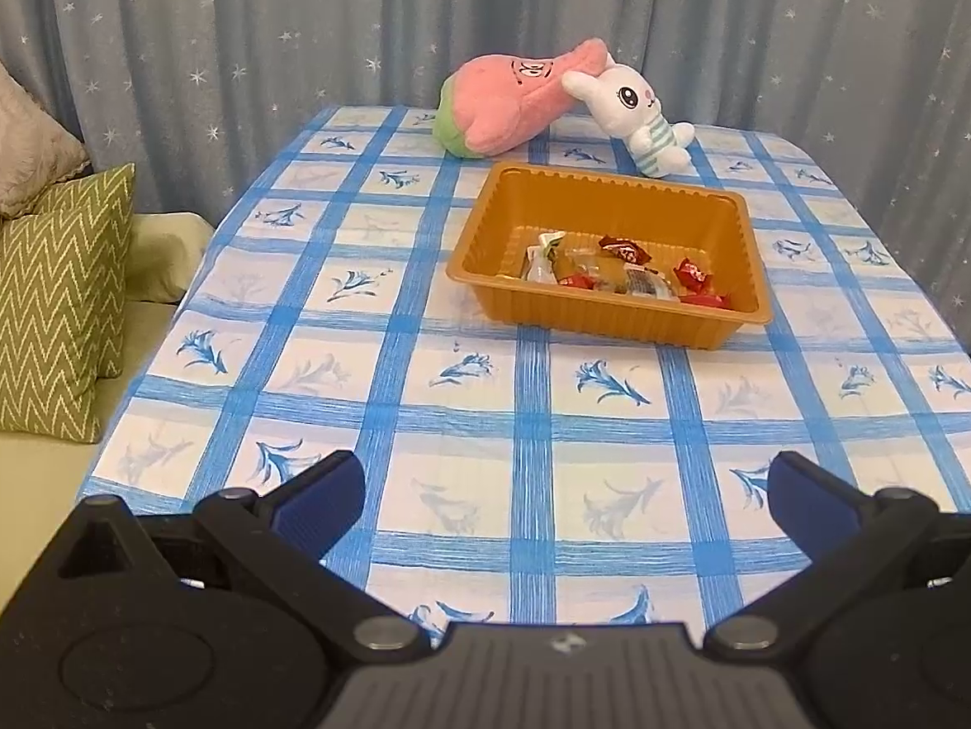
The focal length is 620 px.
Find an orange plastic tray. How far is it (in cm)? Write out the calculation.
Location: (493, 226)
Edge pixels: (459, 236), (764, 277)
Size in the image = sqrt((764 - 459)^2 + (277 - 236)^2) = 308 px
Actual size: about 27.6 cm
Depth = focal length * actual size / size in the image = 620 * 27.6 / 308 = 55.6 cm
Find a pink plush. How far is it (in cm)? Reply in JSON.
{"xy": [513, 102], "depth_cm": 75.3}
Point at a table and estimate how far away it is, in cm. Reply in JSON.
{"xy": [460, 437], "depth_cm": 44.5}
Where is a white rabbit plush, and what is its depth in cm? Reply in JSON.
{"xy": [632, 115], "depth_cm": 75.0}
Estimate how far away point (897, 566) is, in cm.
7.2
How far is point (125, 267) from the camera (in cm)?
91.5
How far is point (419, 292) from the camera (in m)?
0.58
